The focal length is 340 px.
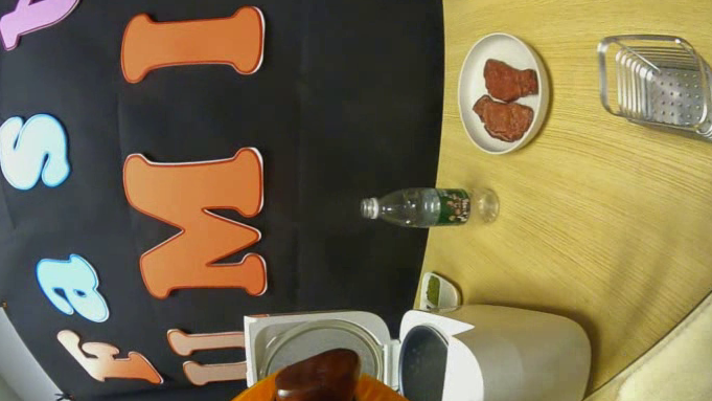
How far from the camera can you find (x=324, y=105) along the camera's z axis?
25.94 inches

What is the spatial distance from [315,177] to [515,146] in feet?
1.339

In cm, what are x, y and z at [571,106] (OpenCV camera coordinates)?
(28.8, -14.3, 35.8)

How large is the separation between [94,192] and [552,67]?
0.890 meters

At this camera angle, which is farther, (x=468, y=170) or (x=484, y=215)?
(x=468, y=170)

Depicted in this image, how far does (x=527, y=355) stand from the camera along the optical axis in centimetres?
24.8

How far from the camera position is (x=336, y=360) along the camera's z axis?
0.104 metres

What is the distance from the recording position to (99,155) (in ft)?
1.817

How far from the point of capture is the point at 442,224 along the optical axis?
0.504 m

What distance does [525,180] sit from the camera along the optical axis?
47.2 centimetres

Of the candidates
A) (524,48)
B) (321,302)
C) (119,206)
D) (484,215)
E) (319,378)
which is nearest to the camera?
(319,378)

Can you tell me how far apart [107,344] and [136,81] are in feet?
2.694

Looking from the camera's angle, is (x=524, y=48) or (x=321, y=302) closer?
(x=524, y=48)

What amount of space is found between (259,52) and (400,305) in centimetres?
77.8

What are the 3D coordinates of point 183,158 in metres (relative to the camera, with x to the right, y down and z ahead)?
(-0.347, -0.102, 0.610)

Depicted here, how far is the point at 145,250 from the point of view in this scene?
0.631m

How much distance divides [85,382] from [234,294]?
0.767 meters

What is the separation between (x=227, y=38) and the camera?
566 mm

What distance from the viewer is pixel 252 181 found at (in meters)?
0.659

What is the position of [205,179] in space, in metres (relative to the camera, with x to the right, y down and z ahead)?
(-0.304, -0.052, 0.629)

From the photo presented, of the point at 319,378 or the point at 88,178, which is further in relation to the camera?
the point at 88,178

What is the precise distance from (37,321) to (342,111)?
3.677 feet

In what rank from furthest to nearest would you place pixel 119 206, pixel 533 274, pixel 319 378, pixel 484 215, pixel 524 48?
pixel 119 206
pixel 484 215
pixel 533 274
pixel 524 48
pixel 319 378
